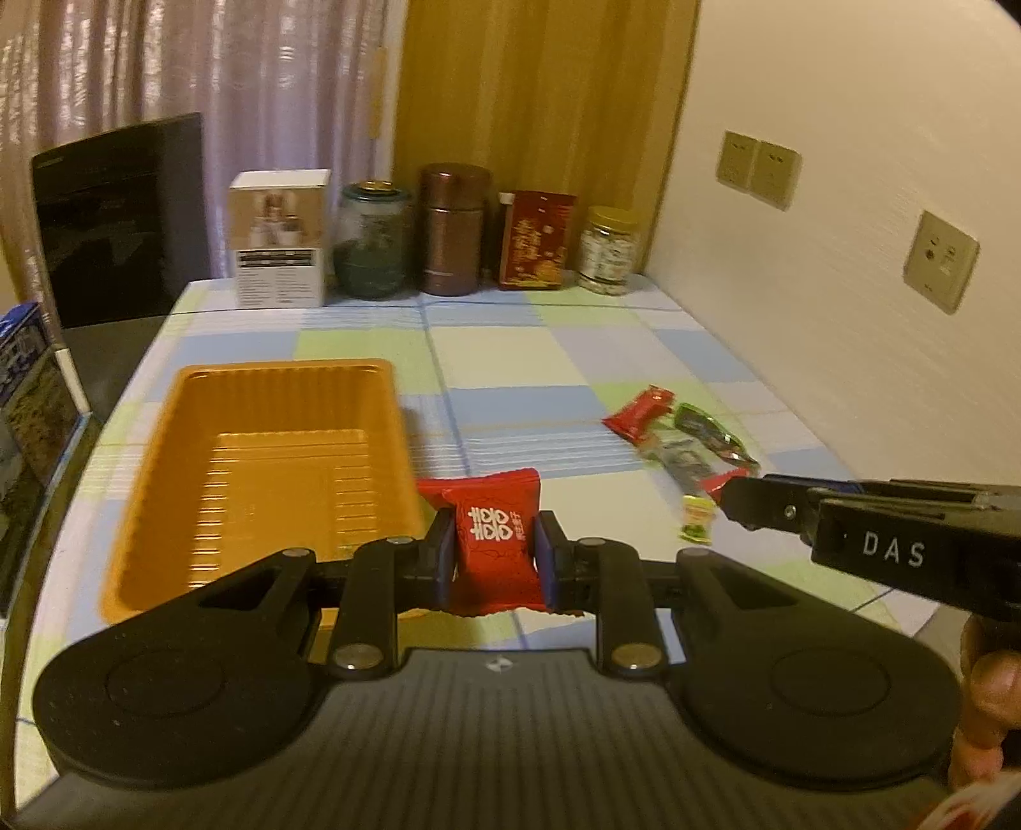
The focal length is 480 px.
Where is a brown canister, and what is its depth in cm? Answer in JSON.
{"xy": [452, 203], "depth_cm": 65.1}
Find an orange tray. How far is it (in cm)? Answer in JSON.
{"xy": [263, 459], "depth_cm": 40.3}
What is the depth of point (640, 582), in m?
0.083
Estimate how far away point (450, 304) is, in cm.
71.1
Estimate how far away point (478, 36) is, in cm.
57.4
